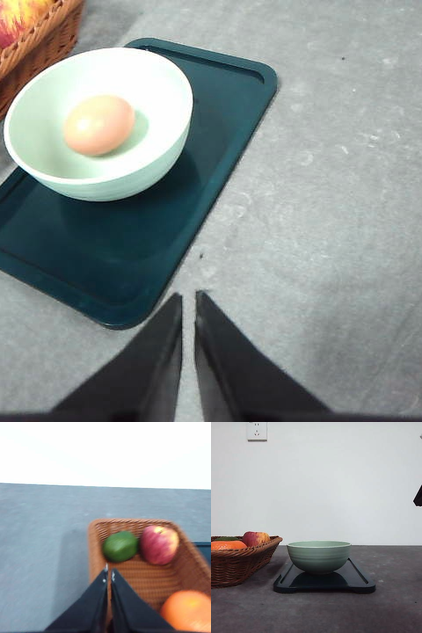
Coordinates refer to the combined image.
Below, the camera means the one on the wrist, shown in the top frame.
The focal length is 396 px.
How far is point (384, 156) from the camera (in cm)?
31.1
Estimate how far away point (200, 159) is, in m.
0.323
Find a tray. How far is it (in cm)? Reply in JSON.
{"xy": [119, 238], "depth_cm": 29.0}
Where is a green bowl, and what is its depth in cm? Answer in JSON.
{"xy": [110, 180], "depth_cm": 25.0}
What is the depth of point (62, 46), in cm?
39.4
